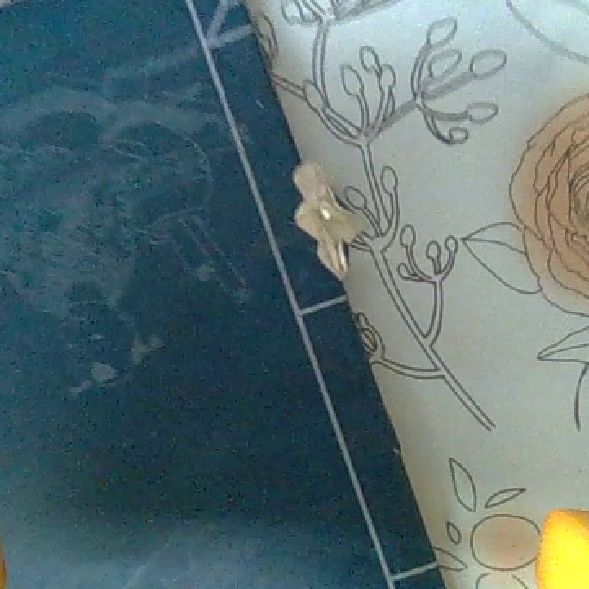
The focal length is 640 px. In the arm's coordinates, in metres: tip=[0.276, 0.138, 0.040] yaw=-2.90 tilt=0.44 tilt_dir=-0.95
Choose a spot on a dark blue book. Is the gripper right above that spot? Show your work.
Dark blue book: at (62, 323)
Where the gripper would land: (289, 500)
Gap right in the image ≈ -0.040 m
Gap up in the image ≈ 0.033 m
Image right, in the arm's axes = (cos(yaw), sin(yaw)) = (cos(-2.90), sin(-2.90)) = (-0.971, -0.239)
Image up, in the arm's axes = (-sin(yaw), cos(yaw)) = (0.239, -0.971)
Move = gap right · image right + gap up · image up = -0.040 · (-0.971, -0.239) + 0.033 · (0.239, -0.971) = (0.047, -0.022) m
Goal = tip + move = (0.276, 0.138) + (0.047, -0.022) = (0.323, 0.116) m
Distance to move = √(0.047² + (-0.022)²) = 0.052 m
Lined up (within 0.02 m)? 0.052 ≥ 0.02, so no
